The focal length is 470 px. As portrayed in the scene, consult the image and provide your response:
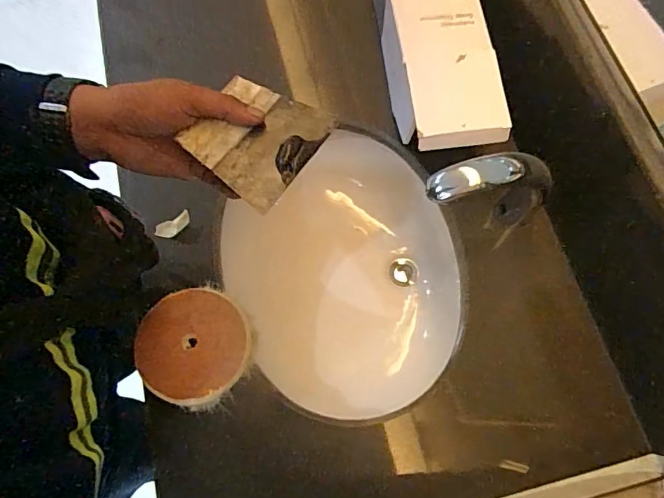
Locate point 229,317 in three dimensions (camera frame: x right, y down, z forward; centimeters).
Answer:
(-12.5, 8.3, 57.6)

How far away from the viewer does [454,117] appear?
1.993 feet

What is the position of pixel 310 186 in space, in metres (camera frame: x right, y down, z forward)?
(-0.037, -0.106, 0.809)

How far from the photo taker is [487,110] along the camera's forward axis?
60.3cm

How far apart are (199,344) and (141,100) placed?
0.993 feet

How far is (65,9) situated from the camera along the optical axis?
6.038 feet

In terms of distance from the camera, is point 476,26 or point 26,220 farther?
point 476,26

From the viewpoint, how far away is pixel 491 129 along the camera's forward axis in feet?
1.968

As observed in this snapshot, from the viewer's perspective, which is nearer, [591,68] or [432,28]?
[591,68]

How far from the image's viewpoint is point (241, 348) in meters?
0.563

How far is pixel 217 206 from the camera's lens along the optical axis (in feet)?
2.224

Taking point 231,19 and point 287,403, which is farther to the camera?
point 231,19

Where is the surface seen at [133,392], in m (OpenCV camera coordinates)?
(-0.397, 0.286, 0.948)

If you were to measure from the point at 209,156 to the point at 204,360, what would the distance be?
27.8 centimetres

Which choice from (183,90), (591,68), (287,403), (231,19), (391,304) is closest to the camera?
(183,90)

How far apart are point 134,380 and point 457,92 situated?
797mm

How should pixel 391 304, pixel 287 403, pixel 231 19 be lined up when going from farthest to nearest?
pixel 231 19, pixel 391 304, pixel 287 403

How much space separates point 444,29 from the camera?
64.1 centimetres

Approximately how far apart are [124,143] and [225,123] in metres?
0.082

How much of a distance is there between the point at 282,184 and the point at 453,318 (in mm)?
546

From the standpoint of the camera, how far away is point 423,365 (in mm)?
797

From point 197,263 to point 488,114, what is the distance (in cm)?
44.0

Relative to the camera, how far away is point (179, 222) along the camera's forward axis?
65.5cm
